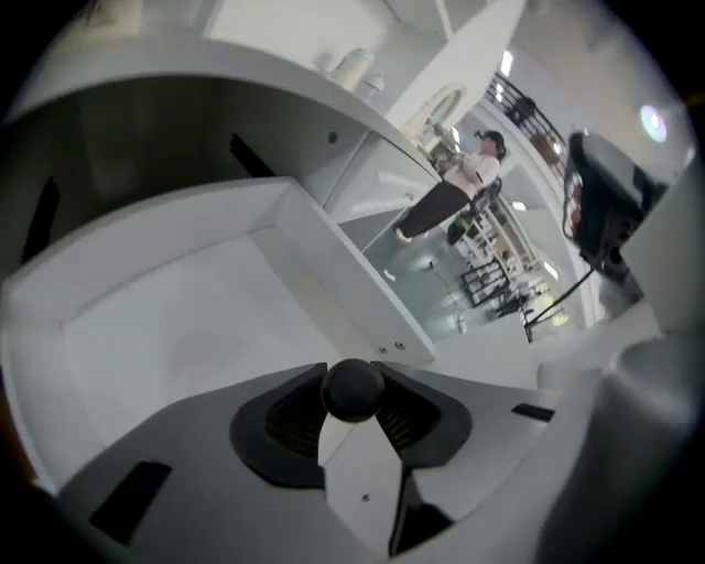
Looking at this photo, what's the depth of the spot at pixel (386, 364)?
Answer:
3.7 inches
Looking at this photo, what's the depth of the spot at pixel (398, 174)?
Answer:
10.0 inches
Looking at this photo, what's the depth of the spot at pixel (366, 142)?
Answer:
5.5 inches
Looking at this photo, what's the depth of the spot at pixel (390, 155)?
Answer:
7.1 inches
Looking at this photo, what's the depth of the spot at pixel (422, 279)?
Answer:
81.5 inches
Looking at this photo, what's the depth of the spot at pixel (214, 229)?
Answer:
5.9 inches
